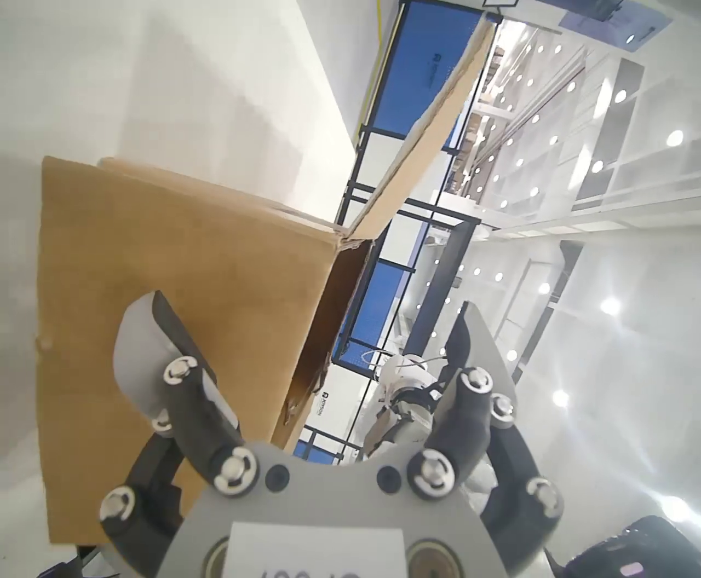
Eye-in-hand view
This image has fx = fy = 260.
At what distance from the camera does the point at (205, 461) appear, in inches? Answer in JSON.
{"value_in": 2.5}

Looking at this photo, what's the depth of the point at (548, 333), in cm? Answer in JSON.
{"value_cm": 461.7}

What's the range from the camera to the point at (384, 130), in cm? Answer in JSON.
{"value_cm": 286.4}

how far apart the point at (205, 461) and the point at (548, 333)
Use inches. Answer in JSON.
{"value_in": 238.0}

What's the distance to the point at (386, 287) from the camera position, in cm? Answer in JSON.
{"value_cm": 327.0}

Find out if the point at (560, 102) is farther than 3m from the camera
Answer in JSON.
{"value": true}

